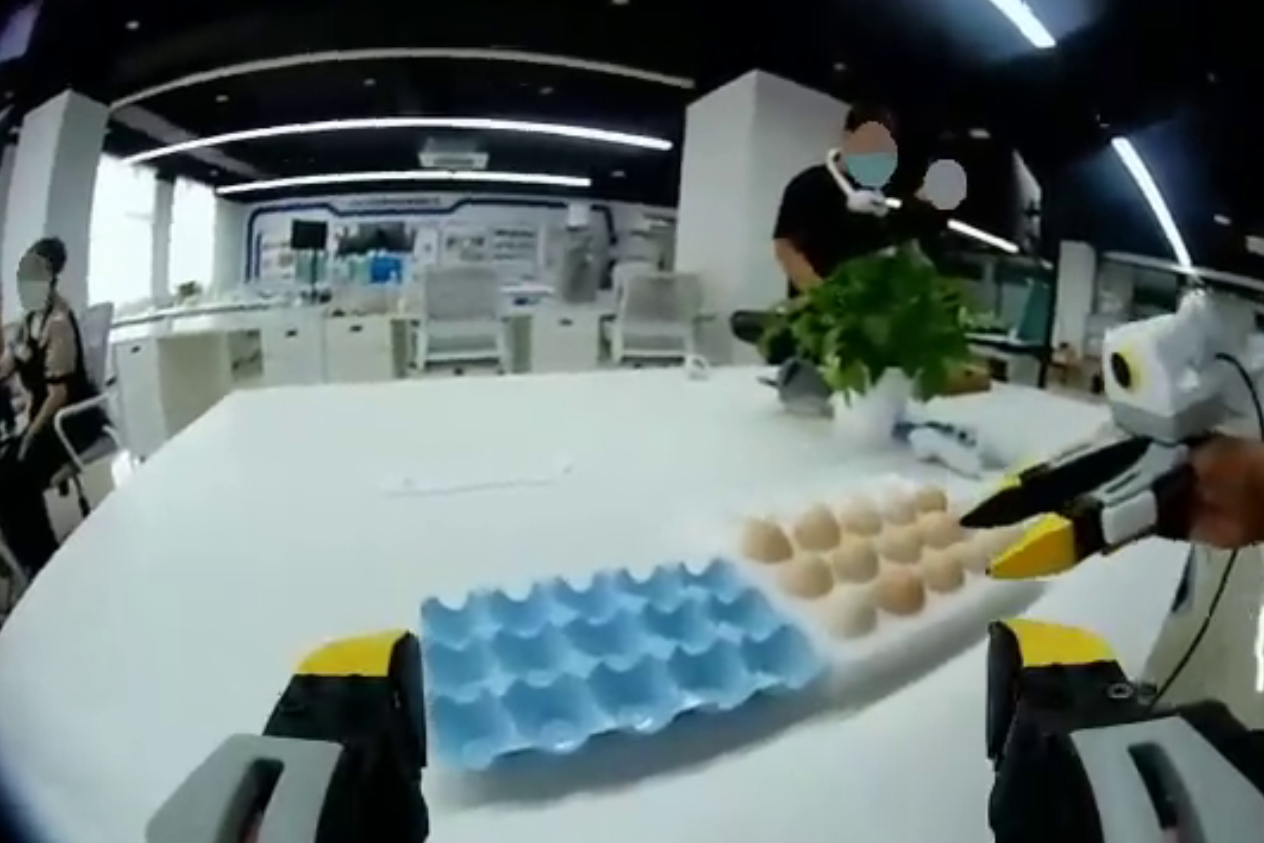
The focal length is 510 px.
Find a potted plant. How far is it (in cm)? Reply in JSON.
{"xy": [879, 329], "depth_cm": 73.8}
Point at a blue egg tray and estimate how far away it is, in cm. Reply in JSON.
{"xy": [555, 665], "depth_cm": 26.6}
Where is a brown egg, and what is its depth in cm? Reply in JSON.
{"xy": [900, 591], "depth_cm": 33.2}
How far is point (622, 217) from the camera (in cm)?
619.2
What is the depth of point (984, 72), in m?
2.66
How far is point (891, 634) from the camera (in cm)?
30.5
